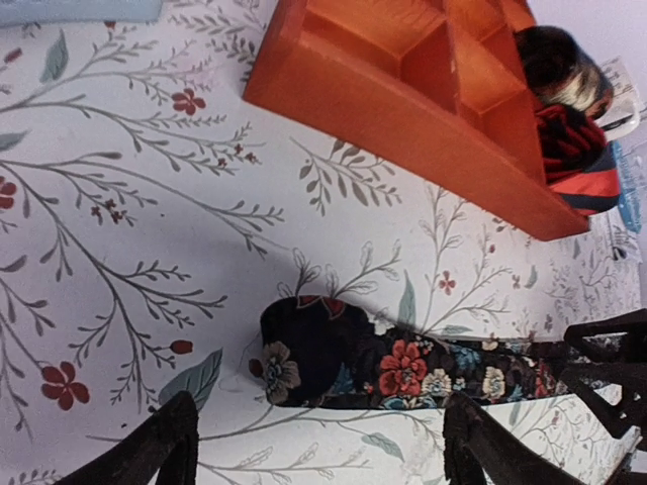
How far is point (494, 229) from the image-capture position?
226mm

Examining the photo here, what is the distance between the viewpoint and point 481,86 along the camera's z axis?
215 millimetres

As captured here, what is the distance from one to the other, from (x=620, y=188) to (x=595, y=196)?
3.0 cm

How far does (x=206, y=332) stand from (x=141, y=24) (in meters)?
0.147

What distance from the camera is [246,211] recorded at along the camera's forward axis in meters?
0.141

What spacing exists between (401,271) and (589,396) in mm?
182

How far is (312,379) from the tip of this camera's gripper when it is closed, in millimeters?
11

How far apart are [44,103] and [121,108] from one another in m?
0.036

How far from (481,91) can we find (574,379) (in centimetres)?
22.3

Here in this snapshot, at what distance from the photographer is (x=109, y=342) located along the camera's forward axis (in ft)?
0.345

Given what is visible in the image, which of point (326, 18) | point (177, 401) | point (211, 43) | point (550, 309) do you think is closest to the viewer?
point (177, 401)

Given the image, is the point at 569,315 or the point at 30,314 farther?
the point at 569,315

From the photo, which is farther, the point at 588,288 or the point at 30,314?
the point at 588,288

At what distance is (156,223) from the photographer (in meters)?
0.122

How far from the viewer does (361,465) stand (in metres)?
0.142

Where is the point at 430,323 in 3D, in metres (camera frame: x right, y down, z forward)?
(0.060, 0.047, 0.178)

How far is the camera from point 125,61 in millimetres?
125

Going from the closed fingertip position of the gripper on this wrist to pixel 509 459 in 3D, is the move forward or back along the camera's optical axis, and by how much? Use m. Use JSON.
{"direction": "back", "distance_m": 0.038}

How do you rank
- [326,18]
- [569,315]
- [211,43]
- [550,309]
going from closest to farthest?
[211,43] → [326,18] → [550,309] → [569,315]

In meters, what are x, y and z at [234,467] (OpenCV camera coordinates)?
(-0.035, 0.093, 0.116)

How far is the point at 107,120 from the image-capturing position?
0.118 meters

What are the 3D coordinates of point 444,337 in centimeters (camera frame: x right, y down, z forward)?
(7.0, 5.7, 18.2)

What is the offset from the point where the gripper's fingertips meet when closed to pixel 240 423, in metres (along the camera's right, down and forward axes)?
(-0.032, 0.022, 0.028)

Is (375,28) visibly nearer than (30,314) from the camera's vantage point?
No

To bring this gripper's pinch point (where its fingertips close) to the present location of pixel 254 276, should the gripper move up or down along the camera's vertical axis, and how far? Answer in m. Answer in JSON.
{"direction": "up", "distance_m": 0.036}

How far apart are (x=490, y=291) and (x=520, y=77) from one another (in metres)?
0.161

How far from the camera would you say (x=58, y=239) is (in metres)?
0.102
